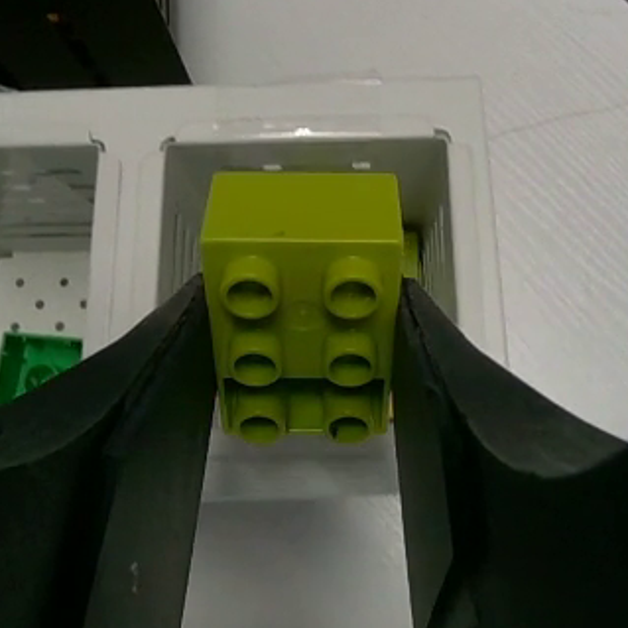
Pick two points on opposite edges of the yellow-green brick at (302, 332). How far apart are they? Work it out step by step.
Physical size ≈ 5.0 cm
Endpoints: (302, 174), (302, 432)
Apparent size = 432 - 174 = 258 px
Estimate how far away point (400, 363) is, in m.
0.126
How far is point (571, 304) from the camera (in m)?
0.320
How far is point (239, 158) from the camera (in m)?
0.212
